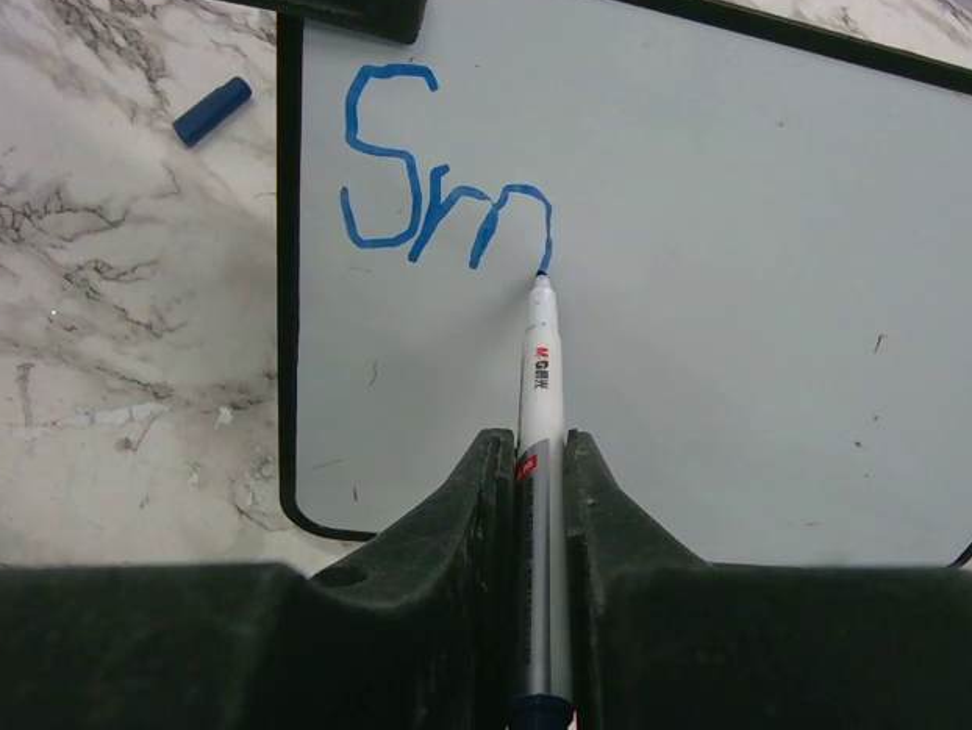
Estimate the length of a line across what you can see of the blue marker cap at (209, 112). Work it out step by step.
Physical span ≈ 4.2 cm
Edge pixels: (179, 137), (247, 82)
Span in pixels = √((247 − 179)² + (137 − 82)²) = 87 px
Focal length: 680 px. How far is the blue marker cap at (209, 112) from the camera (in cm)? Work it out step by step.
Distance = focal length × physical span / span in pixels = 680 × 4.2 / 87 = 32.8 cm
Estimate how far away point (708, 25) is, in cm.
16.2
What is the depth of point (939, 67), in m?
0.17
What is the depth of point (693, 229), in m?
0.19
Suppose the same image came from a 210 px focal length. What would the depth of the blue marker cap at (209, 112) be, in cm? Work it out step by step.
Distance = focal length × physical span / span in pixels = 210 × 4.2 / 87 = 10.1 cm
